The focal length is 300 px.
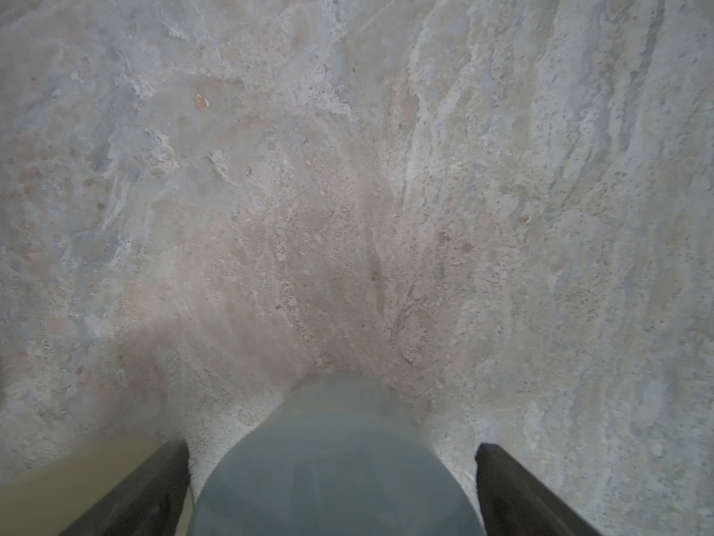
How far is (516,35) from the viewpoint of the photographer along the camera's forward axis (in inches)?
7.57

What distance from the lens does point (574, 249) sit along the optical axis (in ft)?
0.566

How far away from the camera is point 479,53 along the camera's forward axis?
19.1 centimetres

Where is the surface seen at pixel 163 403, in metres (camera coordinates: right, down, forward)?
(-0.111, 0.072, 0.159)

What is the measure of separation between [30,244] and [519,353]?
298 millimetres

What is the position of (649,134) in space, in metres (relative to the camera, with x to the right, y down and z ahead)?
(0.157, -0.067, 0.183)

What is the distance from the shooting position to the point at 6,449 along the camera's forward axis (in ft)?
0.505

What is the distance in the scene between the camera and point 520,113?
18.5cm

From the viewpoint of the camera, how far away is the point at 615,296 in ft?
0.553

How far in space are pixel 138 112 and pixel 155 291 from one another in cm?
11.1

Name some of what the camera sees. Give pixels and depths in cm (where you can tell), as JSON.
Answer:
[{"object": "worktop", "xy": [332, 209], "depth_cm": 17.7}, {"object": "blue canister", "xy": [332, 492]}]

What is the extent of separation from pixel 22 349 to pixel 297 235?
0.592 ft

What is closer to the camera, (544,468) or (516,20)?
(544,468)

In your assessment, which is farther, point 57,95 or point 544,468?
point 57,95

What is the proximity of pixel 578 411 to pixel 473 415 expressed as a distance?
2.02 inches

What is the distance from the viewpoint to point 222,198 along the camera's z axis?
0.178m

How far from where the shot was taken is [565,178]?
0.587ft
